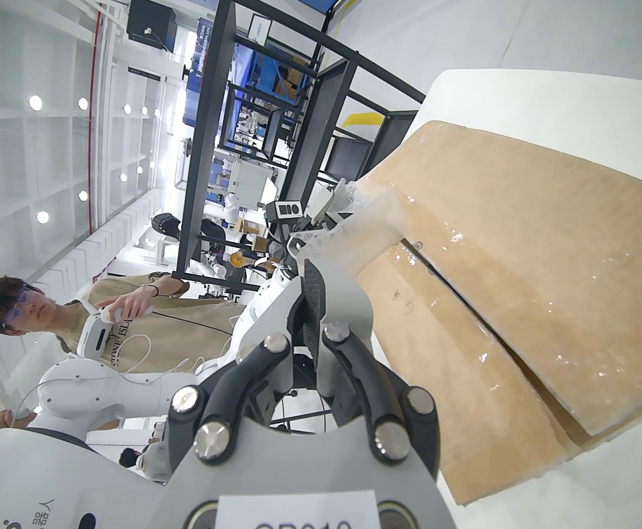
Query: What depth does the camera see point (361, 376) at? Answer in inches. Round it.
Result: 3 inches.
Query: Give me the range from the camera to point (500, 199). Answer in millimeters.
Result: 191 millimeters.
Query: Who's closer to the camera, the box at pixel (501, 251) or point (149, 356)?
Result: The box at pixel (501, 251).
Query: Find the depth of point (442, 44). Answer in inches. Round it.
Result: 45 inches.
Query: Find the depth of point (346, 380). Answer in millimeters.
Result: 79 millimeters.
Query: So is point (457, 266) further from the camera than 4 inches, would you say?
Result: Yes.
